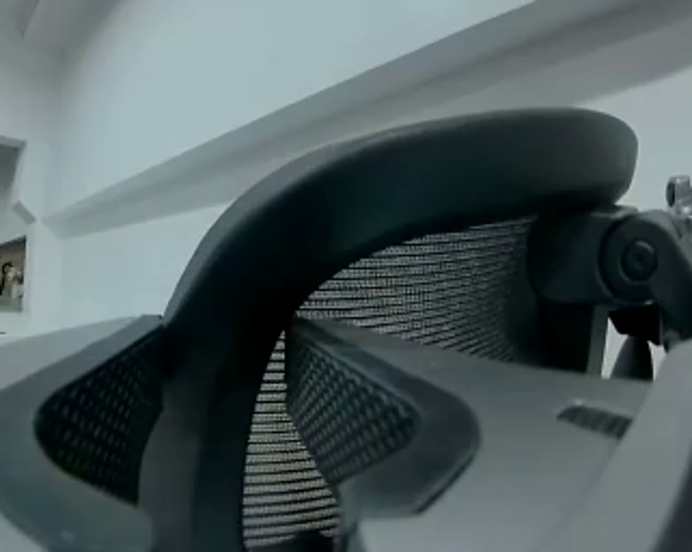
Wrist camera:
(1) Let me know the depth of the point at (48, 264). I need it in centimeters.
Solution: 174.1
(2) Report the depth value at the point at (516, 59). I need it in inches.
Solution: 23.0
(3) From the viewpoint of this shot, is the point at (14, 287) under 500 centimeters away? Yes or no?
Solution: yes
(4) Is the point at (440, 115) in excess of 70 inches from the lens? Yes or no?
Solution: no
